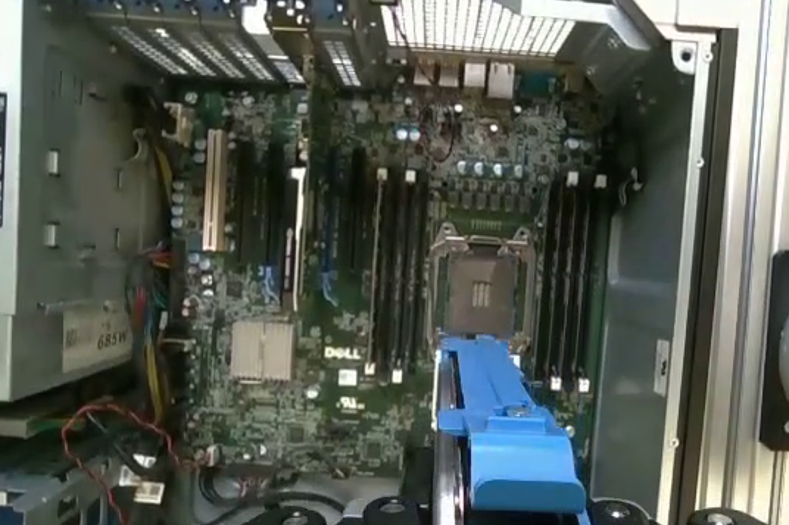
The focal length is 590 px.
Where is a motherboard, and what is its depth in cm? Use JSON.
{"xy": [356, 228], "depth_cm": 43.1}
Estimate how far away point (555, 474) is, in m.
0.104
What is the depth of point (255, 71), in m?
0.398
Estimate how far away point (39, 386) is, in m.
0.312
